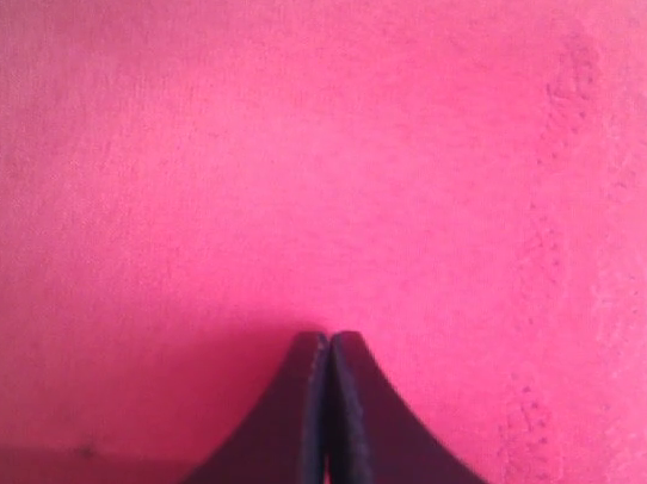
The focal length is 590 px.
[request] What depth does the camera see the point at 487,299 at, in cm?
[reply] 12.0 centimetres
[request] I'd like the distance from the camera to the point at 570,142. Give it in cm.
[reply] 12.2 centimetres
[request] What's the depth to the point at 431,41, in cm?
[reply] 12.2 centimetres
